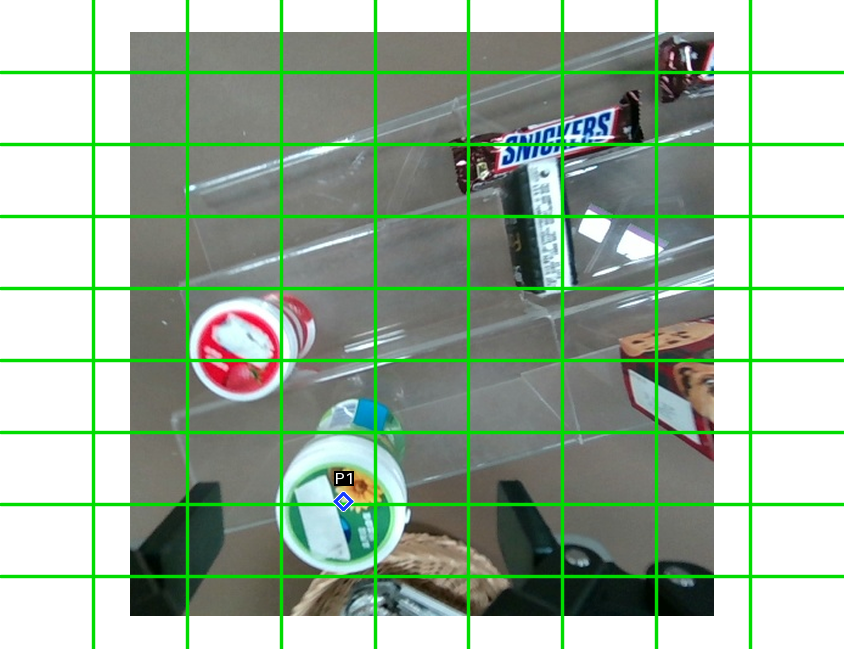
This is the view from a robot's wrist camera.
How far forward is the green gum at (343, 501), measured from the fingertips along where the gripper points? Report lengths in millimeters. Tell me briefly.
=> Estimated 32 mm.
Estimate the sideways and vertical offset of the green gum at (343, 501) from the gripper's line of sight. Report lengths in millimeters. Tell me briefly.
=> I'd say 10 mm to the left and 23 mm down.
